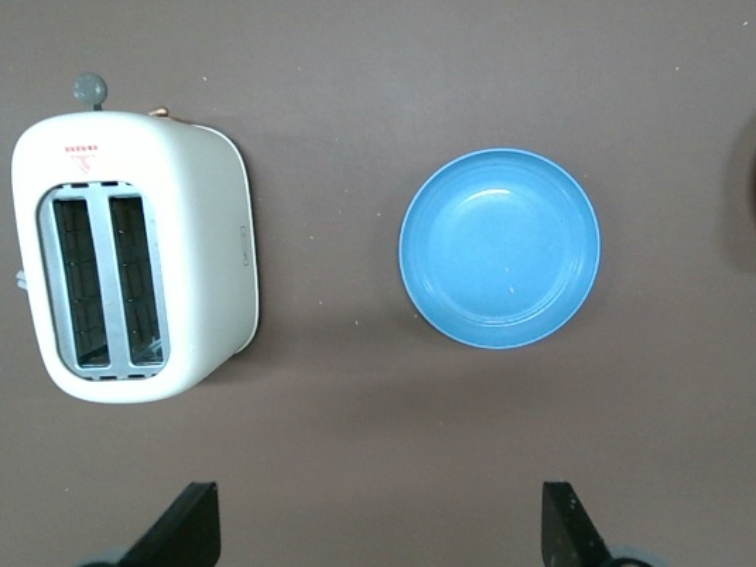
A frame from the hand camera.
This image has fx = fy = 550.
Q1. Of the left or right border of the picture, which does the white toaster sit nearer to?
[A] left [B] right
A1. [A] left

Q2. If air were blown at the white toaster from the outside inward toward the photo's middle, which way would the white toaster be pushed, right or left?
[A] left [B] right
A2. [B] right

